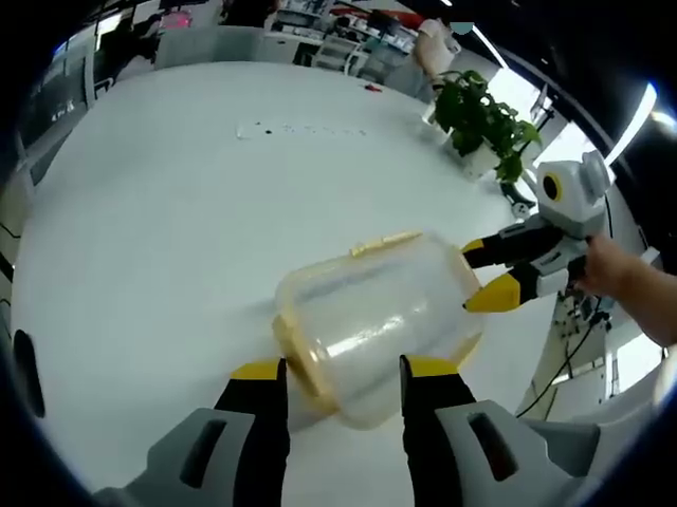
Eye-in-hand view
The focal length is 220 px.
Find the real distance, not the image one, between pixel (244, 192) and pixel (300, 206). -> Around 6.9 centimeters
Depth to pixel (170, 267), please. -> Around 16.1 centimeters
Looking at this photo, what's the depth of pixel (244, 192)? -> Around 23.5 centimeters
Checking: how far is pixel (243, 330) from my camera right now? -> Around 16.4 centimeters
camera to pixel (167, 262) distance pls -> Around 16.1 centimeters
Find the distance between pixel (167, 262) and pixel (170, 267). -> Around 0.7 centimeters
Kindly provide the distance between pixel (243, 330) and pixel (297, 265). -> Around 8.1 centimeters
